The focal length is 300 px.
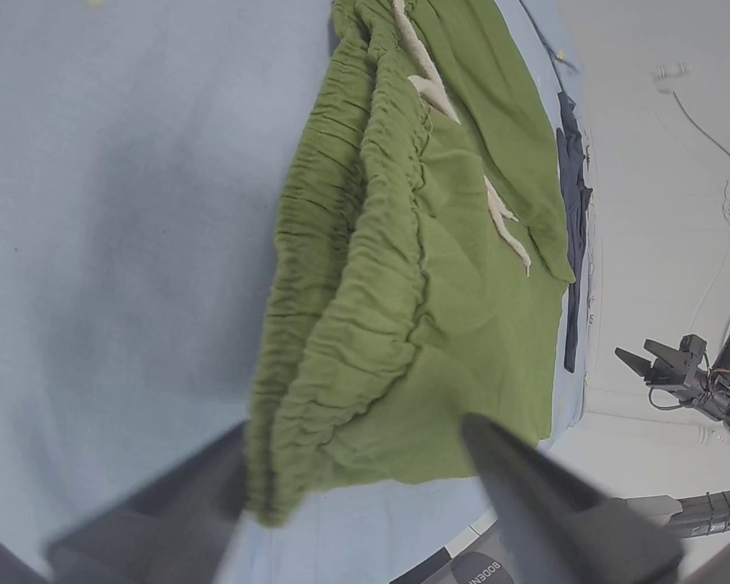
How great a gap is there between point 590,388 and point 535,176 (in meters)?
0.916

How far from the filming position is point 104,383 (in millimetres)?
68

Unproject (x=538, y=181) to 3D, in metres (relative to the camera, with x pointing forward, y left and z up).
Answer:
(0.247, -0.166, 0.103)

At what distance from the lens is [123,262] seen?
7.1 centimetres

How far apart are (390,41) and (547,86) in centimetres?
63.4

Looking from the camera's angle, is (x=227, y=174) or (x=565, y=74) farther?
(x=565, y=74)

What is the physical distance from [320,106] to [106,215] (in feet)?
0.275

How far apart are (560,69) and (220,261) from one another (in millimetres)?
991

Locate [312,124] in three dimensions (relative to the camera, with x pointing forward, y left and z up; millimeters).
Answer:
(100, 19, 62)

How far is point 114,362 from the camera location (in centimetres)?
7.0

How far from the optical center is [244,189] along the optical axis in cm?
9.7

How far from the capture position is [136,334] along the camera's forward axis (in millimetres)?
75

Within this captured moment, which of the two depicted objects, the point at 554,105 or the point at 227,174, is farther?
the point at 554,105

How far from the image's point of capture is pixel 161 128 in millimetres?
74

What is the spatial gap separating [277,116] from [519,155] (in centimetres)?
20.6

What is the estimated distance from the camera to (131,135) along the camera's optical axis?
68mm

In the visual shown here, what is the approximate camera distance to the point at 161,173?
7.7 centimetres

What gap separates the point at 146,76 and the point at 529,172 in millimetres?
278

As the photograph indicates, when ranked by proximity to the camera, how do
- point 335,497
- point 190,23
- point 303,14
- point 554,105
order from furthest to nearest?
point 554,105, point 335,497, point 303,14, point 190,23

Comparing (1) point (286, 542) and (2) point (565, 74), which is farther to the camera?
(2) point (565, 74)

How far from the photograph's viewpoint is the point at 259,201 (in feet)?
0.332

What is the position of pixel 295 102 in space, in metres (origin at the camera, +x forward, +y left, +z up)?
(0.107, 0.029, 0.078)

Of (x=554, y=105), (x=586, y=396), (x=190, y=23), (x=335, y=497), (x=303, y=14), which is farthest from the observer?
(x=586, y=396)
